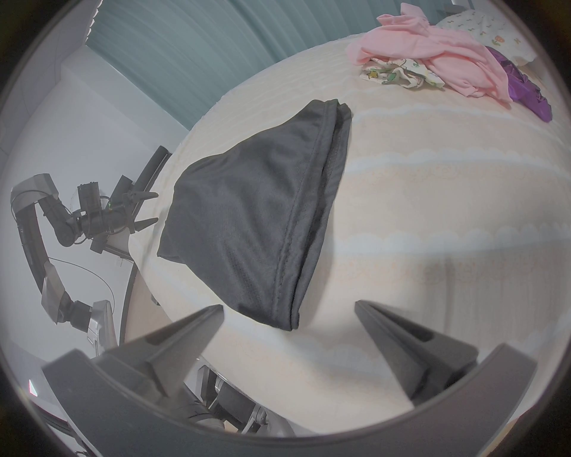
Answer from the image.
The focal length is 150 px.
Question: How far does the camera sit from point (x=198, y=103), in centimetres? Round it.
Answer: 147 cm

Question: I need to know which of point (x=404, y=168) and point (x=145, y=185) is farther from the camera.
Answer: point (x=145, y=185)

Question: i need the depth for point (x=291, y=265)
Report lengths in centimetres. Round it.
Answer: 11 cm

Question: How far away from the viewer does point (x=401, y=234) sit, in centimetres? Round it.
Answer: 9 cm

